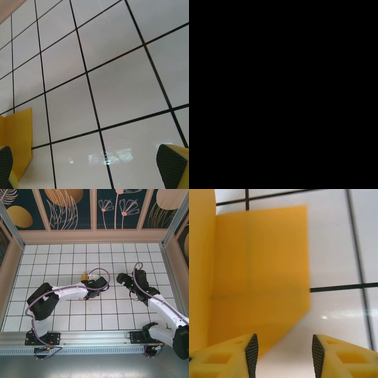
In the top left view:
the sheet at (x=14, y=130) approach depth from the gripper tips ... 20.1 cm
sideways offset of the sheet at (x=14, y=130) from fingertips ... 14.8 cm left
